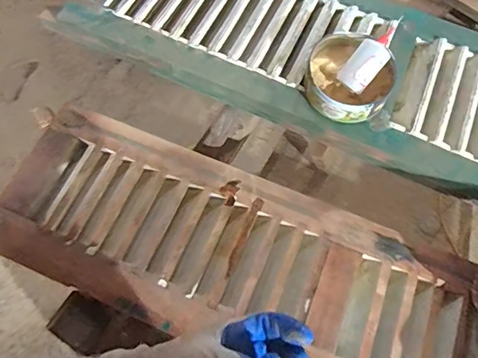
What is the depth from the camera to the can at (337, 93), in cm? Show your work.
Opposite edges: (303, 79), (395, 79)
Actual span across the view ≈ 15.6 cm
Apparent span = 395 - 303 = 92 px
Focal length ≈ 450 px
Distance = focal length * actual span / apparent span = 450 * 15.6 / 92 = 76.3 cm
